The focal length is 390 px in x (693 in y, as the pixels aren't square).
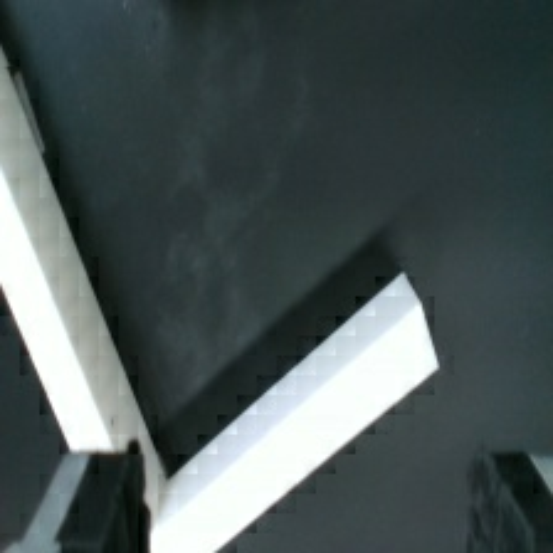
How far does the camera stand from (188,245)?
20.7 centimetres

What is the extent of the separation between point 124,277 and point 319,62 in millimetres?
121

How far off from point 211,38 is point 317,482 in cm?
14.9

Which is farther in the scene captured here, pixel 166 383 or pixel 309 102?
pixel 166 383

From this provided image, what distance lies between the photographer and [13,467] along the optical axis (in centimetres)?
22.9

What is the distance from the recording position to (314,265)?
20.7 cm

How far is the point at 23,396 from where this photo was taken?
222 millimetres

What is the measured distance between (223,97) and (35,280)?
0.333ft

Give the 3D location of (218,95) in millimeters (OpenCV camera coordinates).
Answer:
(-31, -50, 195)

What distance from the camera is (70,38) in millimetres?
193

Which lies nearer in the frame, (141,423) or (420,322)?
(420,322)

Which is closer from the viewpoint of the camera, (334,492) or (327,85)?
(327,85)

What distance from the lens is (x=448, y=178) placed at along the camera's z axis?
0.199m

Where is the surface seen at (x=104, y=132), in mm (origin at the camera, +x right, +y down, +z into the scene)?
(-89, -40, 200)

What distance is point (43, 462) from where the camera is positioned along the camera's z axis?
228 mm

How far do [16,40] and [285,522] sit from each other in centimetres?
20.4

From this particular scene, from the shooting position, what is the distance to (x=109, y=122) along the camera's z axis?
19.9 cm

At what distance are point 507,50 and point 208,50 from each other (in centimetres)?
14.6

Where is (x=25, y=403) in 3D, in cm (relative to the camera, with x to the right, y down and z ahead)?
(-14.5, 4.2, 22.3)

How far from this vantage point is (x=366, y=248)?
205 millimetres
